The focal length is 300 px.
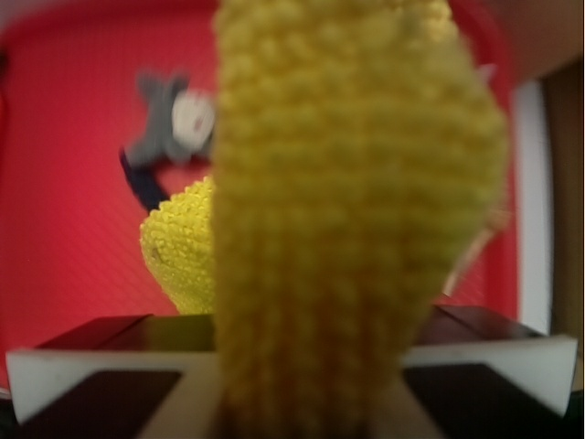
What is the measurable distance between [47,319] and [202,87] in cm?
20.6

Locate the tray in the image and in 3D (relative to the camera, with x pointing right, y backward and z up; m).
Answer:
[64, 230], at (-0.156, -0.212, -0.004)

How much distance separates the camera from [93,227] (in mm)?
212

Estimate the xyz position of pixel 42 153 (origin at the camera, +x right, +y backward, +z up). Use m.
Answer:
(-0.173, -0.209, 0.052)

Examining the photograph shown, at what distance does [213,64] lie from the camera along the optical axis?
210 mm

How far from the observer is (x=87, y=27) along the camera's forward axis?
0.205 meters

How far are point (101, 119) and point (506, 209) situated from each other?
29.6 cm

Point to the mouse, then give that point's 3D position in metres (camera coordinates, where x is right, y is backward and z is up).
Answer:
(178, 123), at (-0.060, -0.180, 0.060)

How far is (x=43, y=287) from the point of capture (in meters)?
0.212

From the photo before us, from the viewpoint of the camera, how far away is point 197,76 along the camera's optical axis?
21.0 centimetres

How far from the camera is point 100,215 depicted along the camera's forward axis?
212 millimetres

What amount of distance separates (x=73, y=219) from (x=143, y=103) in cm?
9.8

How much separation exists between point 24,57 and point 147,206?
156mm

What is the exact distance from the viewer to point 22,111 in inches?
8.15

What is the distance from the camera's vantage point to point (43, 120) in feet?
0.682

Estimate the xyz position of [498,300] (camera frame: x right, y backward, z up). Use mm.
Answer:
(161, -210, -56)

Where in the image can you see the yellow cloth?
(356, 220)
